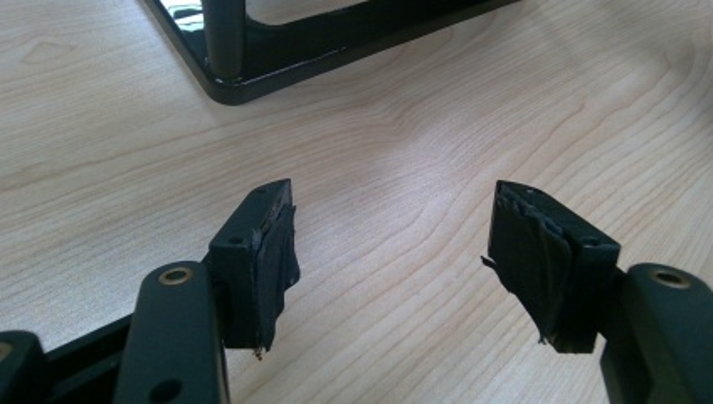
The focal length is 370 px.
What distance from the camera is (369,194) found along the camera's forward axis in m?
0.175

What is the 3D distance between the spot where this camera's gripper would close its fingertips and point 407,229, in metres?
0.064

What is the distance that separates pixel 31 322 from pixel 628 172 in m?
0.308

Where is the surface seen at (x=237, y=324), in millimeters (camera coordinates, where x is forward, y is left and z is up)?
(74, 24, -25)

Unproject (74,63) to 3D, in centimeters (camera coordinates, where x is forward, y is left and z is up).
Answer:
(16.5, 12.9, 6.3)

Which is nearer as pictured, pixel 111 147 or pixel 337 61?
pixel 111 147

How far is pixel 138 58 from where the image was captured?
6.88 inches

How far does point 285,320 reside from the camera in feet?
0.465

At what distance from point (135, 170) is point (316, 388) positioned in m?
0.114

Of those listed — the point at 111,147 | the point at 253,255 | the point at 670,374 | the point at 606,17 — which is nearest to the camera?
the point at 670,374

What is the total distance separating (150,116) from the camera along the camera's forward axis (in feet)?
0.536

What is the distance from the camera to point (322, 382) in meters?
0.136

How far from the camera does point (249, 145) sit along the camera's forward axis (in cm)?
17.0

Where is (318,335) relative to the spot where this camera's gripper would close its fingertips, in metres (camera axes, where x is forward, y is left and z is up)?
(0.031, 0.025, -0.050)

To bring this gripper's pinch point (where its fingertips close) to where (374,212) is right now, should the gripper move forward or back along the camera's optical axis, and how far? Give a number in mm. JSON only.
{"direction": "forward", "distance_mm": 60}

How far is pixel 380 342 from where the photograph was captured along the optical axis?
0.148 meters

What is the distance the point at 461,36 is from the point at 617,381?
0.233 m

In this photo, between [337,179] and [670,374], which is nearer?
[670,374]

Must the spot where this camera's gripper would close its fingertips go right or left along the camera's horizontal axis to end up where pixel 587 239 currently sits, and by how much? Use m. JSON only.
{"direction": "right", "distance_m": 0.034}

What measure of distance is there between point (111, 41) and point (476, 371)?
0.226 metres

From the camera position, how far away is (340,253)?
159 millimetres

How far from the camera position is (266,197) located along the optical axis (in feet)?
0.303

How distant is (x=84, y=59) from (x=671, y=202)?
337 millimetres

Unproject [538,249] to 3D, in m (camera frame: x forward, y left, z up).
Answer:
(0.080, -0.040, -0.010)

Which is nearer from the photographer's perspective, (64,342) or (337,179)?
(64,342)

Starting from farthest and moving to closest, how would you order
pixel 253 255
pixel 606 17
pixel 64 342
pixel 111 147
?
pixel 606 17, pixel 111 147, pixel 64 342, pixel 253 255

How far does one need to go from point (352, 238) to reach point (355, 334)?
0.041 m
